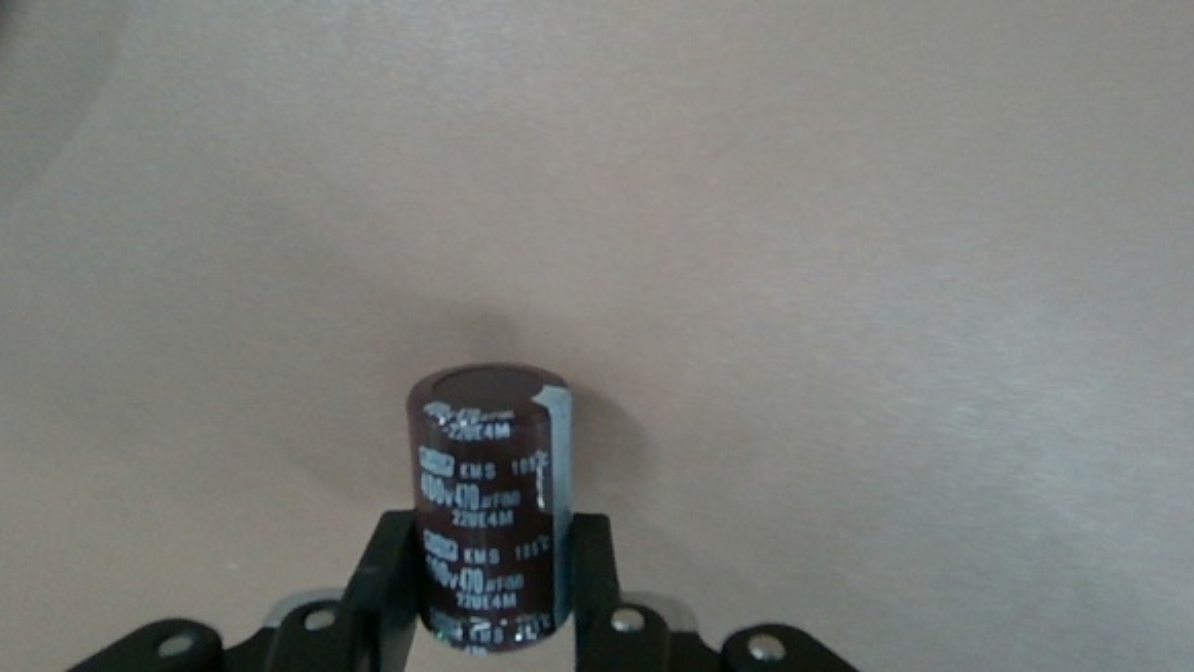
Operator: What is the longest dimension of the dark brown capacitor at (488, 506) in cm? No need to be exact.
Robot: Approx. 5 centimetres
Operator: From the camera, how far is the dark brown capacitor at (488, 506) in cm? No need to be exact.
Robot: Approx. 14 centimetres
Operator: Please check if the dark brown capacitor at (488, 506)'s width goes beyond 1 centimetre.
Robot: Yes
